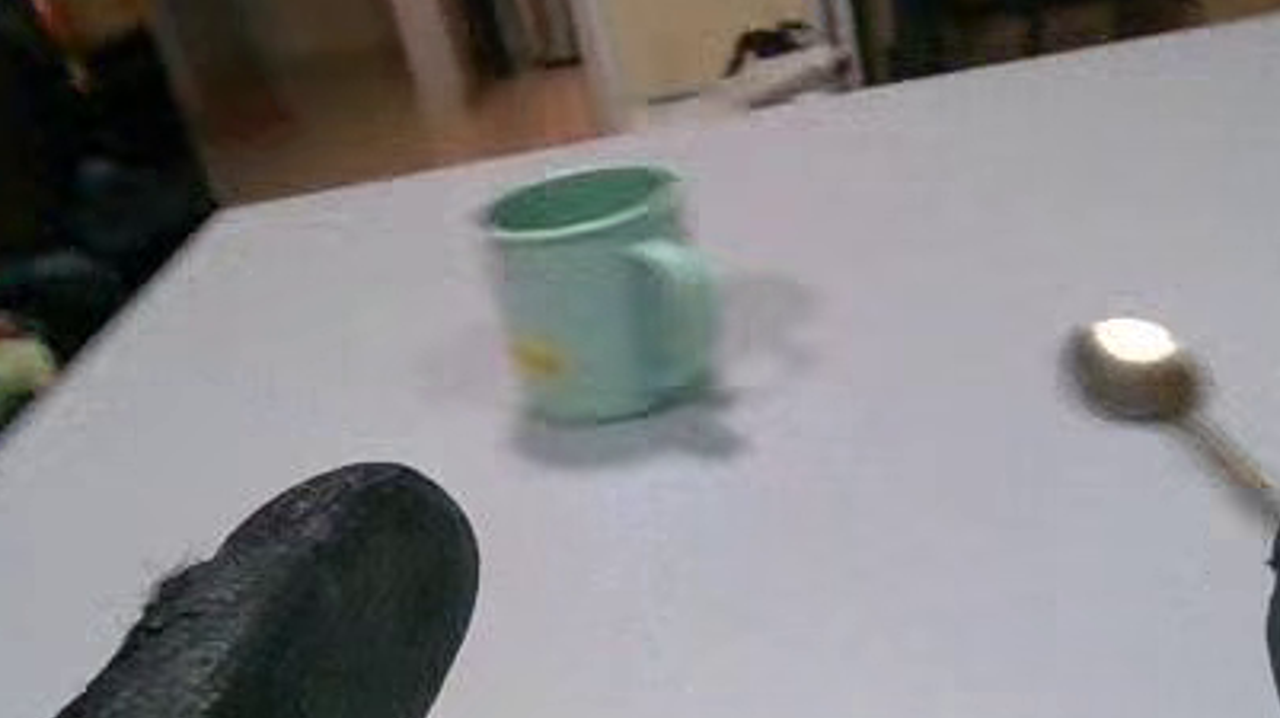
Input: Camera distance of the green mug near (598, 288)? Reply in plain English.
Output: Estimated at 430 mm.
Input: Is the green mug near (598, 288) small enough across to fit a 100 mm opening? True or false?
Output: True.
